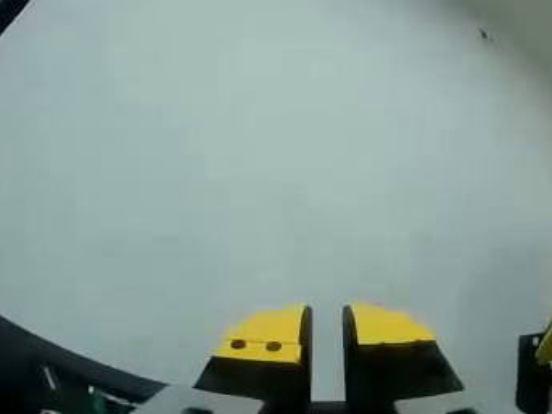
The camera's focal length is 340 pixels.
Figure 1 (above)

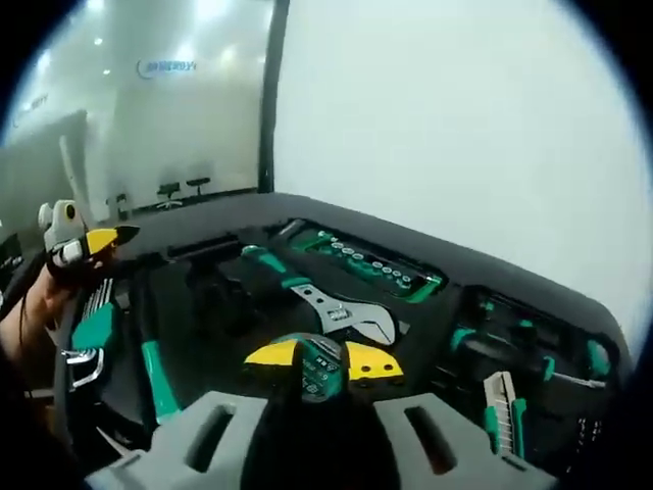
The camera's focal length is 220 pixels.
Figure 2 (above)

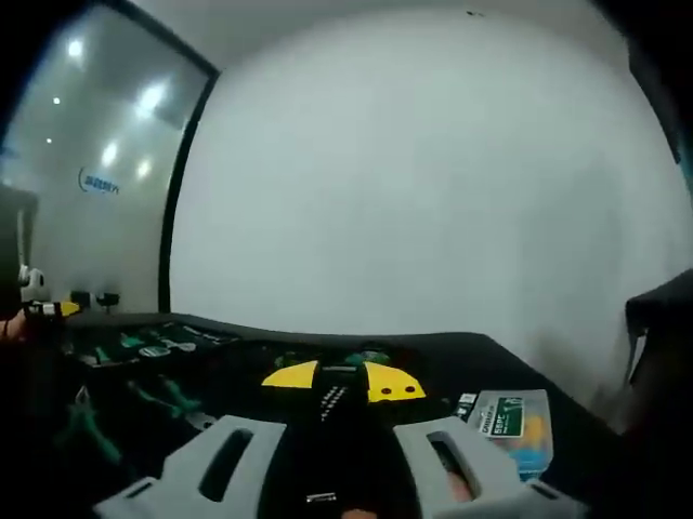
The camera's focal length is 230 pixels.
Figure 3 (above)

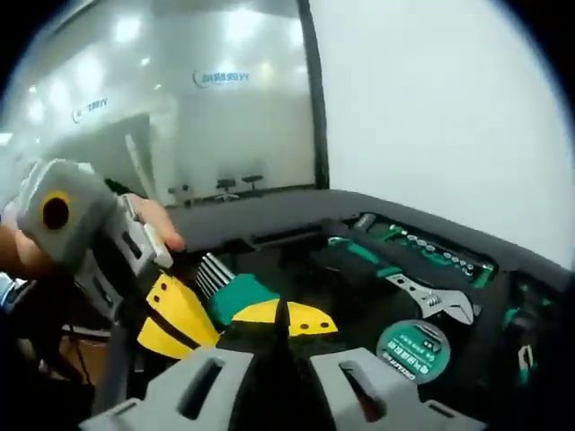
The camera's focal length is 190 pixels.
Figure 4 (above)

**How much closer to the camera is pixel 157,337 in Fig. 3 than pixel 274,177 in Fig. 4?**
54.2 cm.

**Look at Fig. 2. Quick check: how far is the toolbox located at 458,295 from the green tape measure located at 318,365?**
About 15.7 cm.

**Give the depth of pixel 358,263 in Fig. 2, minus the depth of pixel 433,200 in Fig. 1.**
-63.2 cm.

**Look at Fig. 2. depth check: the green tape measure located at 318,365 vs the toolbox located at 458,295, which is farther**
The toolbox.

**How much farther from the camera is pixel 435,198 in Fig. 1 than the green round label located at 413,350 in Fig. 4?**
80.8 cm.

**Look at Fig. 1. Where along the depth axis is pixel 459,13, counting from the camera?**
About 127.4 cm.

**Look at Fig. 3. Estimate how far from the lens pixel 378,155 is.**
About 63.2 cm.

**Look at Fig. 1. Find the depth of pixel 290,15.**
About 88.6 cm.

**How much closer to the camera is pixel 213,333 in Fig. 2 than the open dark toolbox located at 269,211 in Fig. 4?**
30.3 cm.

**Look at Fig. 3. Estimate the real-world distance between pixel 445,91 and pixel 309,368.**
About 87.2 cm.

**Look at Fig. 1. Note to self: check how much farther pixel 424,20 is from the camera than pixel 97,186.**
About 52.7 cm.

